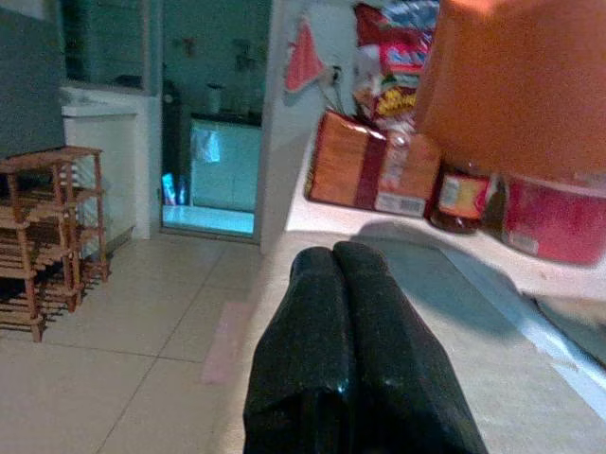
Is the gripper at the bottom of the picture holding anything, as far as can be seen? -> no, nothing visible
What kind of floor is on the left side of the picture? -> pale tiled floor
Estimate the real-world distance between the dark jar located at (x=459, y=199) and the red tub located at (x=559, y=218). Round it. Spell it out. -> Eleven centimetres
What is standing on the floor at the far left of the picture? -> a wooden rack with shelves
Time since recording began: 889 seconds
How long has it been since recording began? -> 889 seconds
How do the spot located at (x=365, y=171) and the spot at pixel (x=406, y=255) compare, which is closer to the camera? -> The spot at pixel (x=406, y=255)
